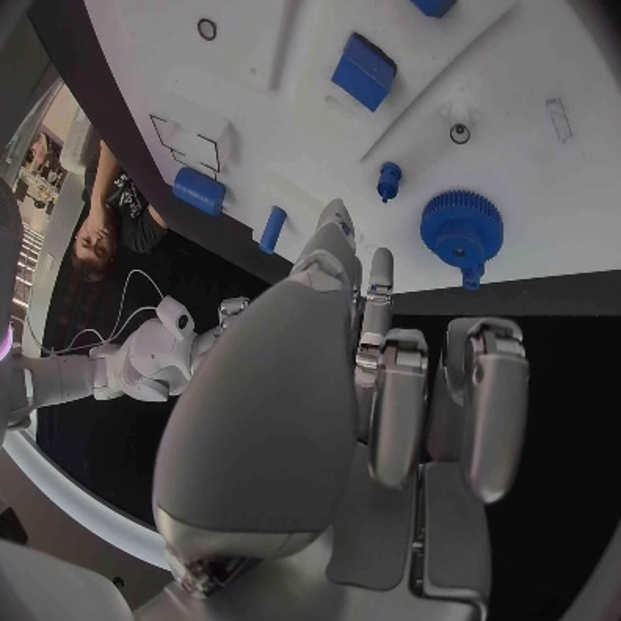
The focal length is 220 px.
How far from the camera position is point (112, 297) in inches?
32.56

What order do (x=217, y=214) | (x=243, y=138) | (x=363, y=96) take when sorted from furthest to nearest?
(x=217, y=214)
(x=243, y=138)
(x=363, y=96)

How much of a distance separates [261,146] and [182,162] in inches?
4.29

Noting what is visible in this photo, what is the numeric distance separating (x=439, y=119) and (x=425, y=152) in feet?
0.07

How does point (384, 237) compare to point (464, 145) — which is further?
point (384, 237)

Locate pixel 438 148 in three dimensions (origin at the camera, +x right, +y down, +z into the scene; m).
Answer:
(0.071, -0.072, 0.092)

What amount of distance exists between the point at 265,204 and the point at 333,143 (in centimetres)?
10.4

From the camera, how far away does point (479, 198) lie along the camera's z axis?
9.9 centimetres

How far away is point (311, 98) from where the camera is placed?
9.1 centimetres

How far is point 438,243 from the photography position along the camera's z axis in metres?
0.13

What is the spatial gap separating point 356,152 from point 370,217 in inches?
2.65

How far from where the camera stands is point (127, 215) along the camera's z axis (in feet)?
2.21

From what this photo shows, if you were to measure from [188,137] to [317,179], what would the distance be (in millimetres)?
110

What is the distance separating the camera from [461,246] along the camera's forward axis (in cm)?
11.8

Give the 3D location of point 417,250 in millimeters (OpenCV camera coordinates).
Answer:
(103, -46, 185)

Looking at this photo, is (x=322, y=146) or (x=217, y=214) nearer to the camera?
(x=322, y=146)

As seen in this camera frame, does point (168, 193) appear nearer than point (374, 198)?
No

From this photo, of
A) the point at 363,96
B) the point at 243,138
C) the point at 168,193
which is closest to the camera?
the point at 363,96

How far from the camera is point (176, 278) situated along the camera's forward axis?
1.02 m

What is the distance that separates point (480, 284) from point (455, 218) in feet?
0.38

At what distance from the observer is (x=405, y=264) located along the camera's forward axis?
0.22 m

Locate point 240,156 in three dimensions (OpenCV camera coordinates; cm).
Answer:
(-6.3, -11.3, 16.6)

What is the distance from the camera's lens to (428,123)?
83mm
